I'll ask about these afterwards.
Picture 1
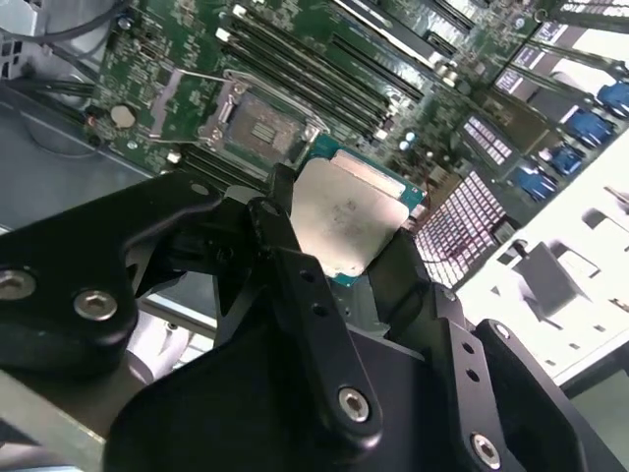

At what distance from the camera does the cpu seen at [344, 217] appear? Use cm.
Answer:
Approximately 14.2 centimetres
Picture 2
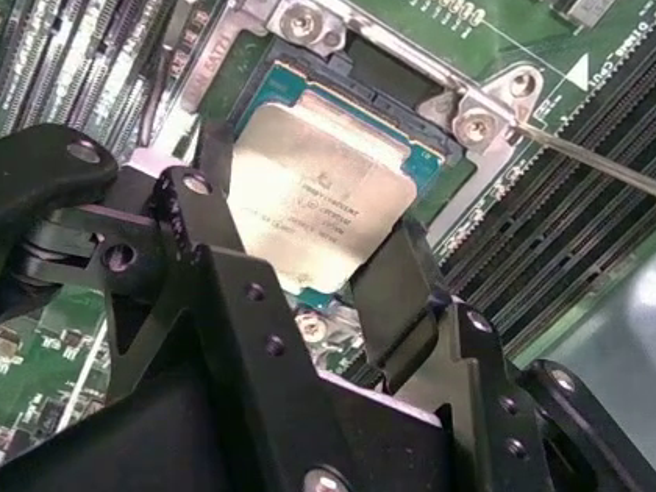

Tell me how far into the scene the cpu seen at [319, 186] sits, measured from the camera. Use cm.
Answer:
Approximately 14.3 centimetres
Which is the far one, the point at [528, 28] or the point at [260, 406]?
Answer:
The point at [528, 28]
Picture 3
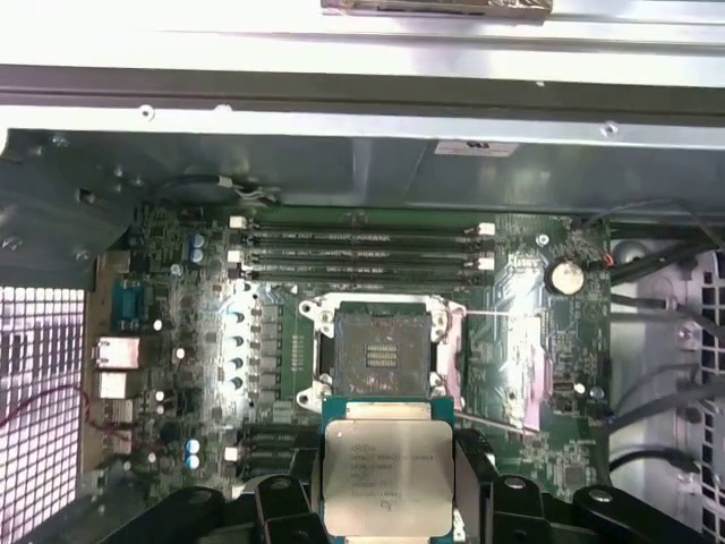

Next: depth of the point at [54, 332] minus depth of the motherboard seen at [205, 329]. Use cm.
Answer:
Approximately -6.1 centimetres
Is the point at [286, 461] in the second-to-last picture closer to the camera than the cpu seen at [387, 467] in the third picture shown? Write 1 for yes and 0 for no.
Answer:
1
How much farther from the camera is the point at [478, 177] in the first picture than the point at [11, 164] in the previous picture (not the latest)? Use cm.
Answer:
22.5 centimetres
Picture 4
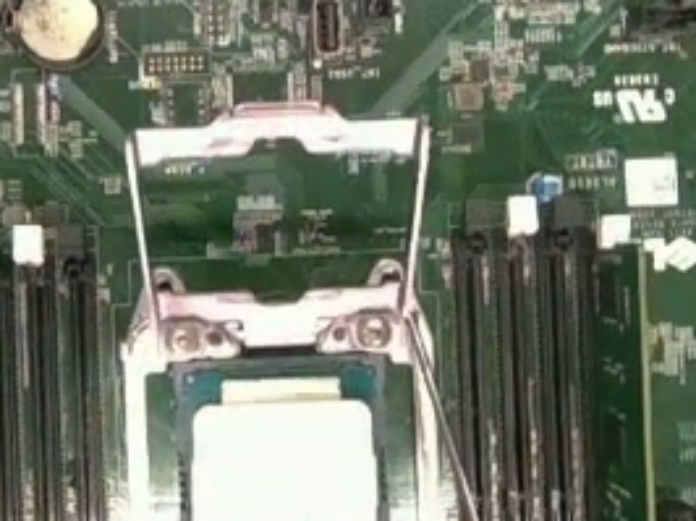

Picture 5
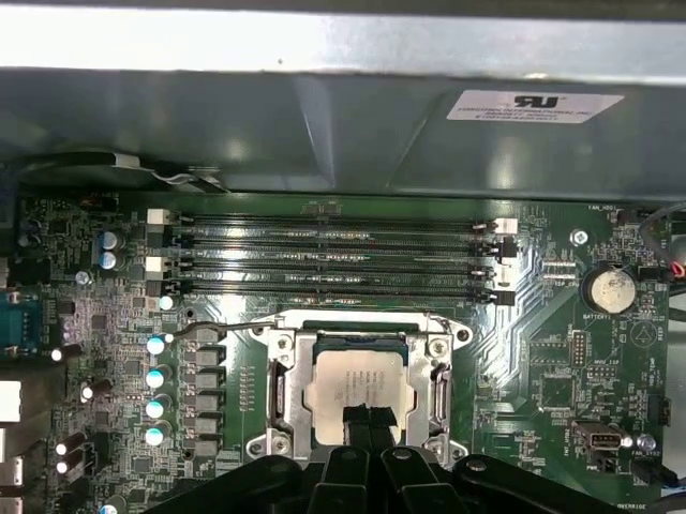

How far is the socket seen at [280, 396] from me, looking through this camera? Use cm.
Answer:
Approximately 19.4 centimetres
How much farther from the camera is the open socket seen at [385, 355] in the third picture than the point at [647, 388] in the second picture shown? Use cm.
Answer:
11.2 centimetres
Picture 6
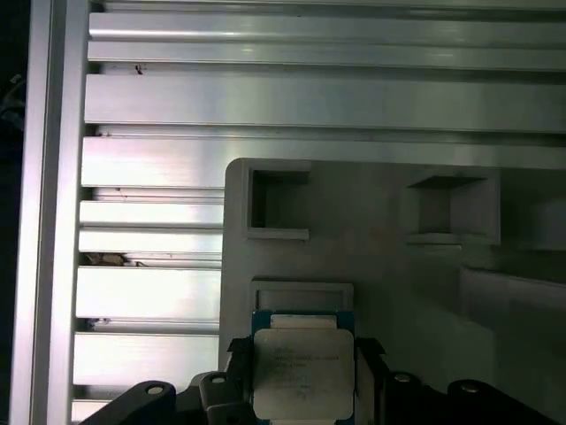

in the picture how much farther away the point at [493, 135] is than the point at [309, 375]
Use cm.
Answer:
Approximately 7.4 centimetres
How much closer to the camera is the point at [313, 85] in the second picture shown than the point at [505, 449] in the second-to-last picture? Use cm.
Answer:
6.3 centimetres
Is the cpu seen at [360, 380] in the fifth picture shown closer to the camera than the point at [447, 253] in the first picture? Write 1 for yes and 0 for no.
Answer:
1
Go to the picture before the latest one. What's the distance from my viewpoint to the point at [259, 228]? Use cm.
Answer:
Approximately 19.7 centimetres
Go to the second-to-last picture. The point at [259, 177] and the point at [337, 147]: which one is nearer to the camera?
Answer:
The point at [337, 147]
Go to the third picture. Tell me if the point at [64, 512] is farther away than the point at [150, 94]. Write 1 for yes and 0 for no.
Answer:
1
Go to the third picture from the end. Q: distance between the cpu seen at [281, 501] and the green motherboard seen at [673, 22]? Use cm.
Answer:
Approximately 15.3 centimetres
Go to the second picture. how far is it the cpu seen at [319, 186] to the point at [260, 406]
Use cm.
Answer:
Approximately 8.1 centimetres
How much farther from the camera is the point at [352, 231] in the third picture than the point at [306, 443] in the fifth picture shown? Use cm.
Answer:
8.9 centimetres
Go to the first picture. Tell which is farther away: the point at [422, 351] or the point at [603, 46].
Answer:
The point at [603, 46]
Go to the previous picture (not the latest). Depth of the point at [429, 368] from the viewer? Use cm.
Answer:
Approximately 19.2 centimetres
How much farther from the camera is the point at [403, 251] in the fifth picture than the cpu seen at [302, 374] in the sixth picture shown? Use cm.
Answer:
5.2 centimetres
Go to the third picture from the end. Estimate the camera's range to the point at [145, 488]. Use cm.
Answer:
Approximately 25.7 centimetres
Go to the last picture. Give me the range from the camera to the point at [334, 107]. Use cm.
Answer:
Approximately 21.7 centimetres
